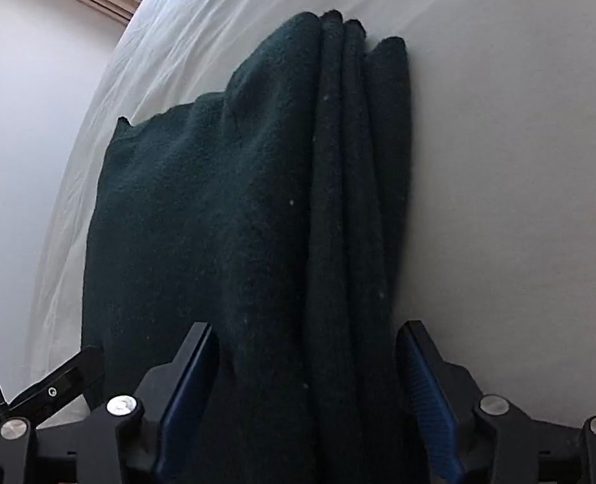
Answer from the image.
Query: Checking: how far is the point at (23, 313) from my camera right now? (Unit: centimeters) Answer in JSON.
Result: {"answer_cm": 118.3}
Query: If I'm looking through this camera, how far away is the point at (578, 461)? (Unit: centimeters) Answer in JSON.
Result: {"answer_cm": 5.4}
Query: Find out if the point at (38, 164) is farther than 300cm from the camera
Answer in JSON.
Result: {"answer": false}
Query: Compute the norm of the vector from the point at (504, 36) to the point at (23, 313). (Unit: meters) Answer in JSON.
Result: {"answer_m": 1.568}
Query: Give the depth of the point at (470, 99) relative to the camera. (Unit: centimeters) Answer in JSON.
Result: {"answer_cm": 13.3}
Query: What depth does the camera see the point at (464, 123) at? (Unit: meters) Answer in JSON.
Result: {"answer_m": 0.133}
